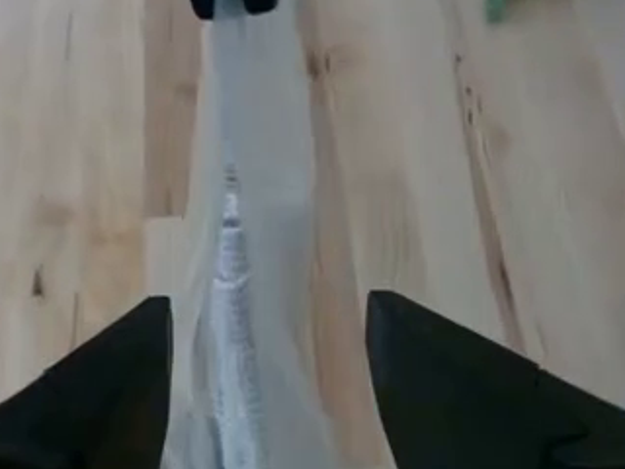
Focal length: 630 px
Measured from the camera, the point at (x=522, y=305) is 38.7cm away.
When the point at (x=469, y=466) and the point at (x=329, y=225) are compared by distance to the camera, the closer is the point at (x=469, y=466).
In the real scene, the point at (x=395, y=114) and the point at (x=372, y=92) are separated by 2.3cm, point to point.
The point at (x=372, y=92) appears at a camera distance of 44.5cm.
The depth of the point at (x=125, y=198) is 41.6cm.
